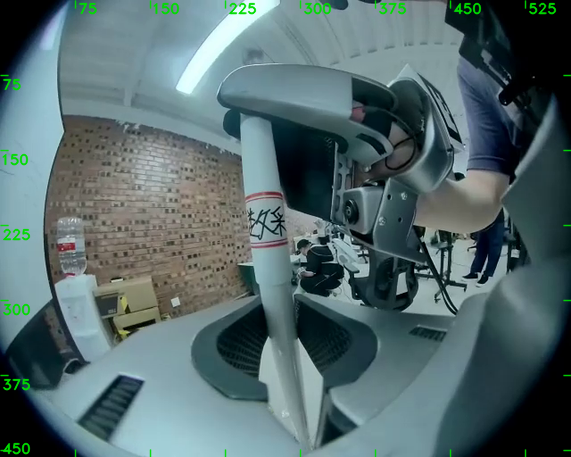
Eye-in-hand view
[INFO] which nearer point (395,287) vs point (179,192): Point (395,287)
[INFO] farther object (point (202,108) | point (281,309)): Point (202,108)
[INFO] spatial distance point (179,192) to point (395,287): 2.27 meters
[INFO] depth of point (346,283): 2.08 meters
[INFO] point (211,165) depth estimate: 1.76 meters
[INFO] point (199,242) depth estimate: 1.53 meters
